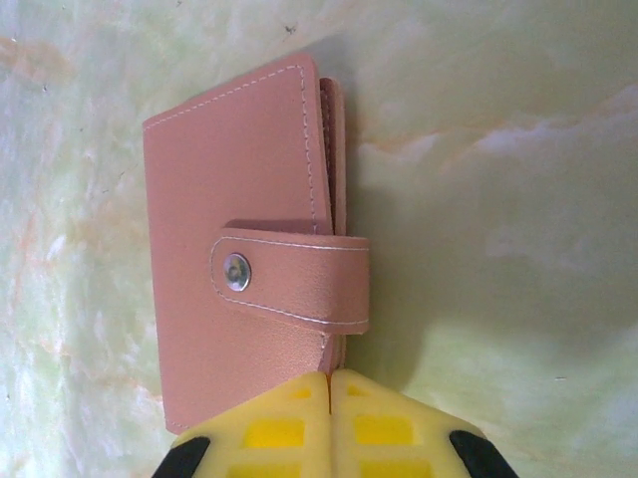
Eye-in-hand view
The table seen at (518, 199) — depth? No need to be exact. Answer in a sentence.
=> The depth of the table seen at (518, 199) is 0.08 metres.
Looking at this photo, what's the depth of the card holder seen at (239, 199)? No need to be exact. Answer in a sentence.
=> Looking through the camera, the card holder seen at (239, 199) is about 0.11 metres away.
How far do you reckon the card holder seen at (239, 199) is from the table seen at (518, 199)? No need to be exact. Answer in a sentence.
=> From the card holder seen at (239, 199) to the table seen at (518, 199) it is 0.07 metres.
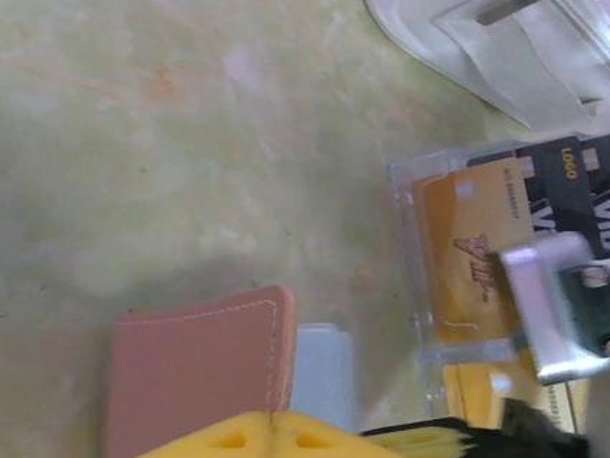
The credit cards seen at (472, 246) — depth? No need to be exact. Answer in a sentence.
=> The depth of the credit cards seen at (472, 246) is 0.29 metres.
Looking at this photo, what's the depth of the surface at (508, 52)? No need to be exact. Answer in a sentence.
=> Looking through the camera, the surface at (508, 52) is about 0.32 metres away.
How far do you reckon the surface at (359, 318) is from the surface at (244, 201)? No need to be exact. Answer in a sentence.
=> From the surface at (359, 318) to the surface at (244, 201) it is 0.08 metres.
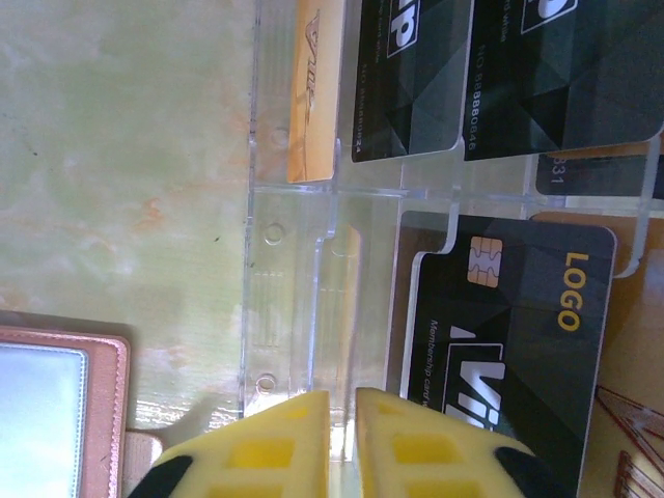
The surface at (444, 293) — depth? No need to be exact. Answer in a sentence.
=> The depth of the surface at (444, 293) is 0.10 metres.
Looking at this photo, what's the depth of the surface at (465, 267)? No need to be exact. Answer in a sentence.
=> Looking through the camera, the surface at (465, 267) is about 0.10 metres away.
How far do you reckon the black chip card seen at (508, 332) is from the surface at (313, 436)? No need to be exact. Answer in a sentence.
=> From the black chip card seen at (508, 332) to the surface at (313, 436) it is 0.05 metres.
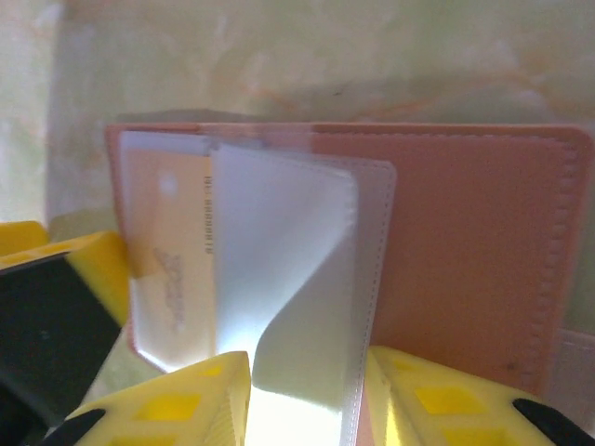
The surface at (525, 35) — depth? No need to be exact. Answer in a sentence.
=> The depth of the surface at (525, 35) is 0.07 metres.
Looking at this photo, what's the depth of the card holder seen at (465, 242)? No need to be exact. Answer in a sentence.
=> Looking through the camera, the card holder seen at (465, 242) is about 0.08 metres away.
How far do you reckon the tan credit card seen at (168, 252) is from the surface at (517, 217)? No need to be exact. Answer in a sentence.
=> From the tan credit card seen at (168, 252) to the surface at (517, 217) it is 0.11 metres.
